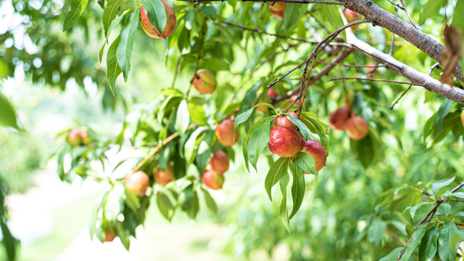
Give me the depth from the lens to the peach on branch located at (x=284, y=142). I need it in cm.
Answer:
73.2 centimeters
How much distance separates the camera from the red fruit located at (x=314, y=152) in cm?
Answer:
77.0 centimeters
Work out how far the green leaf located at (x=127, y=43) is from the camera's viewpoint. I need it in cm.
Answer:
73.3 centimeters
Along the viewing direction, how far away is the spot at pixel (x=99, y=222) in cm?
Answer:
112.4 centimeters
